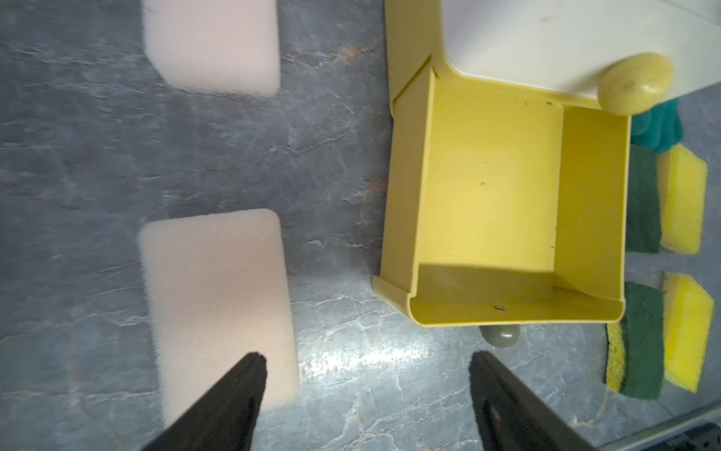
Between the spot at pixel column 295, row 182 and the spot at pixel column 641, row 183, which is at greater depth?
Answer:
spot at pixel column 641, row 183
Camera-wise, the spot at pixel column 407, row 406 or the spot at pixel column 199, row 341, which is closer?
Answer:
spot at pixel column 199, row 341
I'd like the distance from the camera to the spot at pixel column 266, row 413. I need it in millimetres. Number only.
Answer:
172
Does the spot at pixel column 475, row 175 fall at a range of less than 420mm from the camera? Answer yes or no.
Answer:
yes
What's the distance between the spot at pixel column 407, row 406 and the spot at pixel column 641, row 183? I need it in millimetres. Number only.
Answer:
339
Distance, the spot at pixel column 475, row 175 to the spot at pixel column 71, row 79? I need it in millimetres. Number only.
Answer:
289
